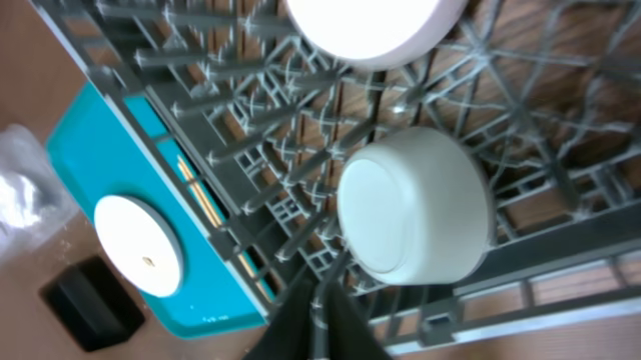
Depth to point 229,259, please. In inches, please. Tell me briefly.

I'd say 12.2 inches.

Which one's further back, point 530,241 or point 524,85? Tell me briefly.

Farther: point 530,241

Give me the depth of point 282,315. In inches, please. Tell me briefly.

2.8 inches or so.

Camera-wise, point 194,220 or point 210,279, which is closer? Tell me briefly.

Point 194,220 is in front.

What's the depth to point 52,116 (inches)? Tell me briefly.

Roughly 20.9 inches.

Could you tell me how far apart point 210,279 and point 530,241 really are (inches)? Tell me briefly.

Around 16.8 inches.

